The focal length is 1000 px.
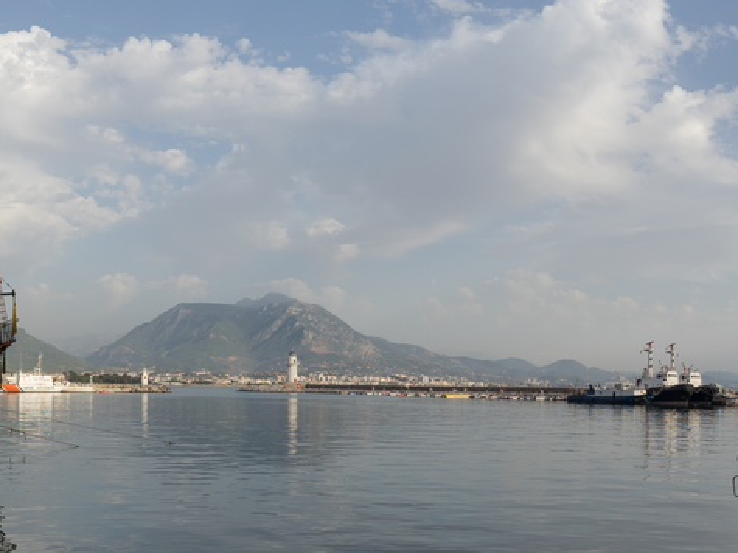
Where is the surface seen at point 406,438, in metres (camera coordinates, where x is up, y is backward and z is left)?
(-10.96, -67.85, -2.28)

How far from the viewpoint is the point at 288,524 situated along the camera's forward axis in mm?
25676

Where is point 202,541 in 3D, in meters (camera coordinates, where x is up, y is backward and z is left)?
(-6.10, -22.49, 3.86)

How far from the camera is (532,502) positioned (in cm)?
3227

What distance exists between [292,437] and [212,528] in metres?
44.7

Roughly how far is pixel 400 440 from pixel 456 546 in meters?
43.2

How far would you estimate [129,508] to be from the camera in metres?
27.8

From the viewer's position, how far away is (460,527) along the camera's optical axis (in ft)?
85.5

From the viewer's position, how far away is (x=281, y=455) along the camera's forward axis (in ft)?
166

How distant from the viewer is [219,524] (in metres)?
25.3

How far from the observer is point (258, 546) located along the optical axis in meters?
22.1

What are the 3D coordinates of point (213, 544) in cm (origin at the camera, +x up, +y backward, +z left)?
(-606, -2212, 354)

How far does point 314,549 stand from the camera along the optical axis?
861 inches

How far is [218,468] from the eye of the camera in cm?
4240
